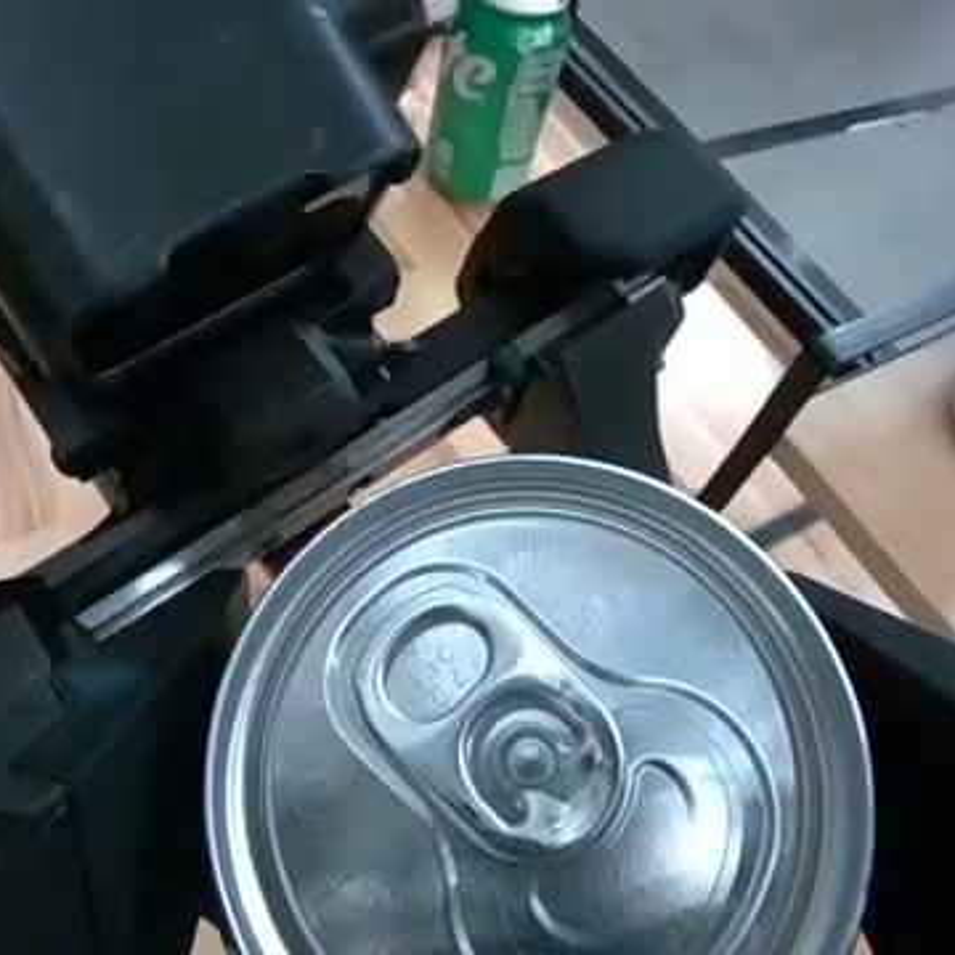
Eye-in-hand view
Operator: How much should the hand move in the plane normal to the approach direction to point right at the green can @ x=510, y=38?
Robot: Right 1.9 cm, then up 10.6 cm.
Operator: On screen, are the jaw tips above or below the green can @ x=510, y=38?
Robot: Below.
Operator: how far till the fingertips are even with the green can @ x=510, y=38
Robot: 38.5 cm.
